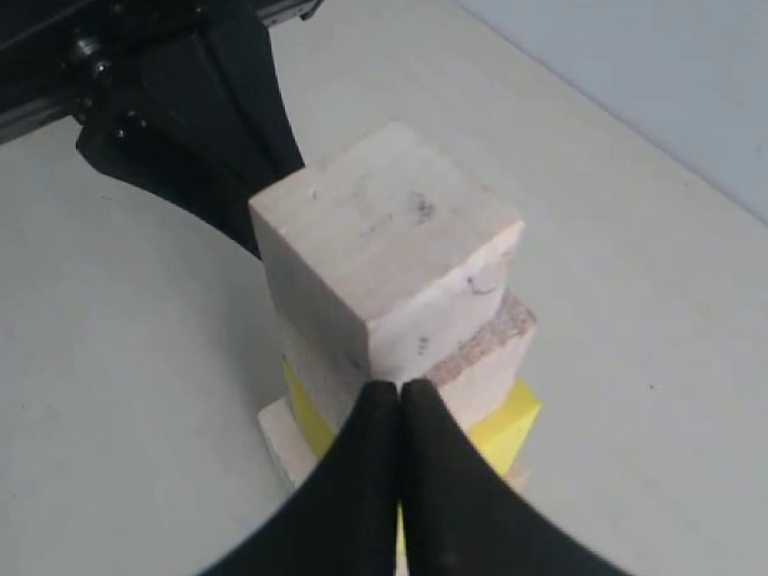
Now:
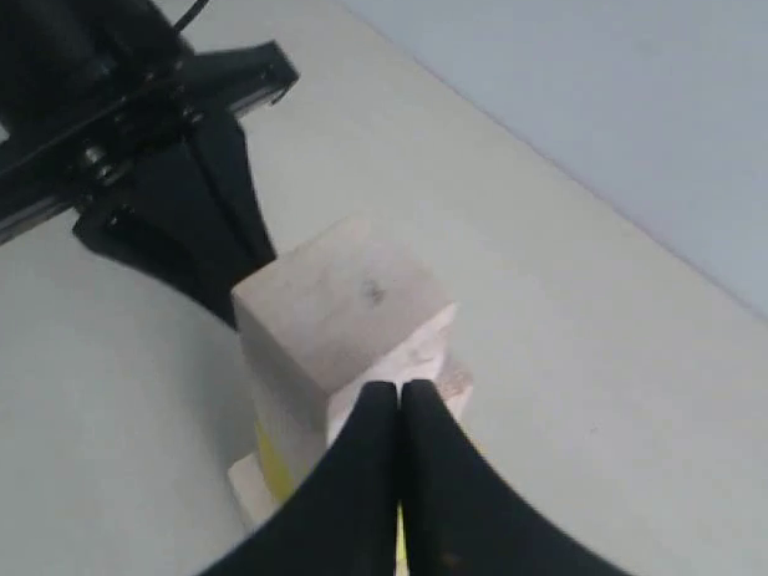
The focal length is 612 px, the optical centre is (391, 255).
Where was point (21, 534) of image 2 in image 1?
[50, 474]
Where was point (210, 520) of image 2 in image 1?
[241, 466]
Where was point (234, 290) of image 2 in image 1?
[252, 202]
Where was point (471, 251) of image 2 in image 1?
[517, 196]
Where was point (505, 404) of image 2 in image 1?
[552, 357]
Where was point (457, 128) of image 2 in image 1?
[504, 64]
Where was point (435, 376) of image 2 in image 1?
[492, 315]
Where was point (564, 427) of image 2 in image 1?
[616, 382]
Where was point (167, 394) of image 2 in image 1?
[197, 338]
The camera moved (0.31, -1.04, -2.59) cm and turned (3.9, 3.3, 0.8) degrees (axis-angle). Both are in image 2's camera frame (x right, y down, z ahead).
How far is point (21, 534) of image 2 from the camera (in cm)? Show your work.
Match in image 1: (50, 474)
Lens distortion: small
Without the rotation = (50, 474) rotated by (-3.9, -3.3, -0.8) degrees = (-5, 536)
Parallax in x = -5 − 21 = -26 px
Pixels from centre = -5 − 391 = -396 px
Depth = (focal length × move right − pixels from centre × move ahead) ÷ parallax = (612 × 0.31 − (-396) × (-2.59)) ÷ (-26) = (189.72 − 1025.64) ÷ (-26) = -835.92 ÷ (-26) = 32.2 cm
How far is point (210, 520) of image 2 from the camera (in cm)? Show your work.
Match in image 1: (241, 466)
Lens distortion: small
Without the rotation = (241, 466) rotated by (-3.9, -3.3, -0.8) degrees = (202, 520)
Parallax in x = 202 − 210 = -8 px, too small to triangulate
Depth ≈ 34.1 cm
